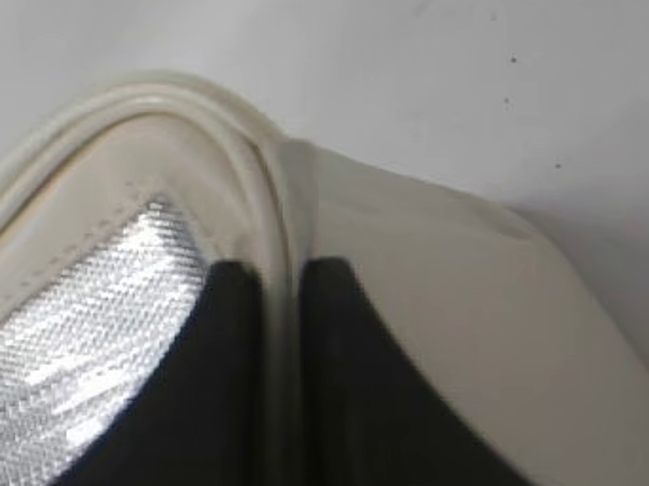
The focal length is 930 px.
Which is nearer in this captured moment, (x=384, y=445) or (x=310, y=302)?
(x=384, y=445)

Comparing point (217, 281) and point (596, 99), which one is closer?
point (217, 281)

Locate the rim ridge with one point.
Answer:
(154,95)

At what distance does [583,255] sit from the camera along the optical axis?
227mm

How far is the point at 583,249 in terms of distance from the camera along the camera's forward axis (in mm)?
227

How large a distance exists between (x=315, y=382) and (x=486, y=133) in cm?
16.0

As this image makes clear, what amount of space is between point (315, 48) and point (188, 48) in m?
0.053

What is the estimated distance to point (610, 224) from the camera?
0.224 metres

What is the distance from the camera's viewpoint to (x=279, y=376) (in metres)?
0.104

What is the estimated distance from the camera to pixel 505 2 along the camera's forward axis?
24.2cm

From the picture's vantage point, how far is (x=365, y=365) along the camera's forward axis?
0.091 meters

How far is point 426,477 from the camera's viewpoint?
75 mm

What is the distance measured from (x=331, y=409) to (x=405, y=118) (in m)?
0.178

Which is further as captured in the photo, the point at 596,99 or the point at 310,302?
the point at 596,99

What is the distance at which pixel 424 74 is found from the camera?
25.4 cm

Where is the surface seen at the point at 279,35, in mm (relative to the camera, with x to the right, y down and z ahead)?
(-14, -64, 284)

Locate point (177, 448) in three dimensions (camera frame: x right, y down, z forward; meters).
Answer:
(-0.012, 0.017, 0.079)

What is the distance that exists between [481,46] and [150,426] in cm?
18.5
